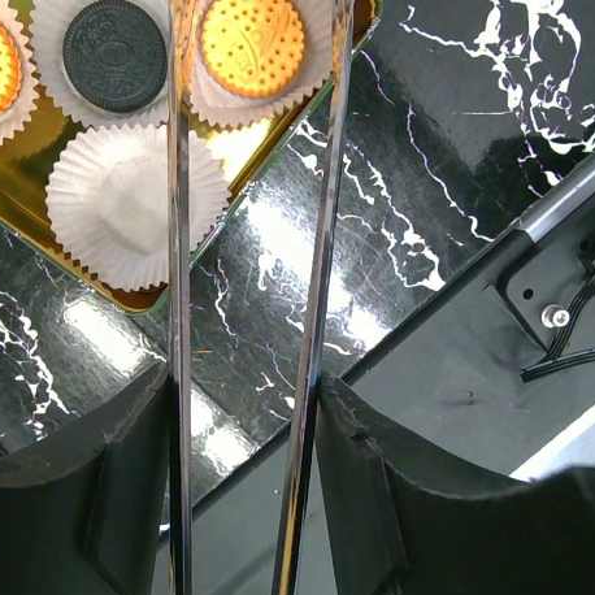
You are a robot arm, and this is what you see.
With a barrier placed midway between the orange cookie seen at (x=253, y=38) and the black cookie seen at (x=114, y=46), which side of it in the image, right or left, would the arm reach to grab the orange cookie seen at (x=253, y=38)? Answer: Right.
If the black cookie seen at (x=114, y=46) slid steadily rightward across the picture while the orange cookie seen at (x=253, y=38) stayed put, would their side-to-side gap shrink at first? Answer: Yes.
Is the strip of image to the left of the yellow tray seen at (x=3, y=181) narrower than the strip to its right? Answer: Yes.
